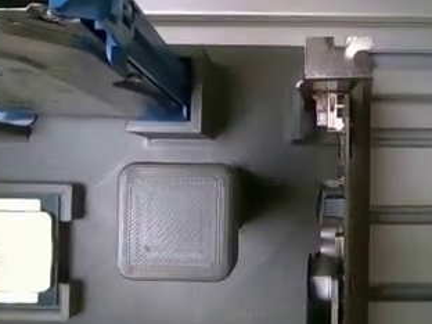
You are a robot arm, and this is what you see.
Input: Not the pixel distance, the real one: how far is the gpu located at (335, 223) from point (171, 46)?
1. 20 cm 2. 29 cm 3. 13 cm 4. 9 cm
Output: 3. 13 cm
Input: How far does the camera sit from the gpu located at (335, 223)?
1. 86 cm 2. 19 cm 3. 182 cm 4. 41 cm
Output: 2. 19 cm
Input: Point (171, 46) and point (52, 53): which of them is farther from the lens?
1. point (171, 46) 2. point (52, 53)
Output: 1. point (171, 46)
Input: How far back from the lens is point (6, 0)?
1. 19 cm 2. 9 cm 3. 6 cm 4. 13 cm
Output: 4. 13 cm
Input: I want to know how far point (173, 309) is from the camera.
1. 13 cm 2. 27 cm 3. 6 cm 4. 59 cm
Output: 2. 27 cm
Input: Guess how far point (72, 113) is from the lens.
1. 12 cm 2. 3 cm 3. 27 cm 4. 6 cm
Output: 3. 27 cm
